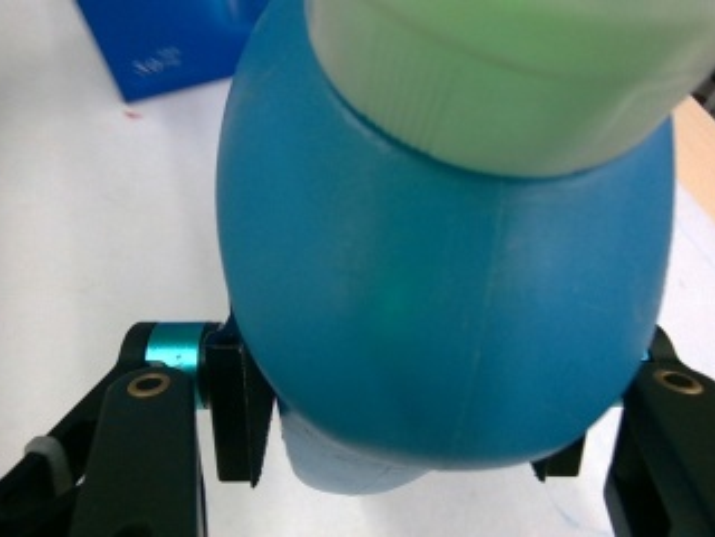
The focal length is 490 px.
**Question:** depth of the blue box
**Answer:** Around 13.4 inches

